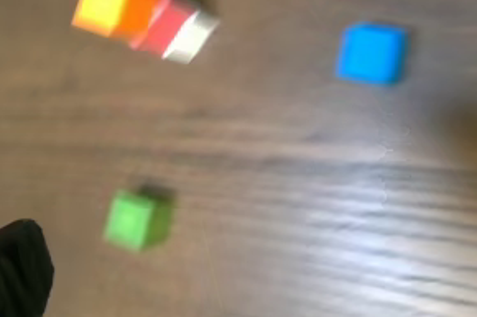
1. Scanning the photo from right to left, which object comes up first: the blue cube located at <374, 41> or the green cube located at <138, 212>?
the blue cube
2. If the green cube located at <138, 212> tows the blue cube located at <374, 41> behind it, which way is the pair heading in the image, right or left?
left
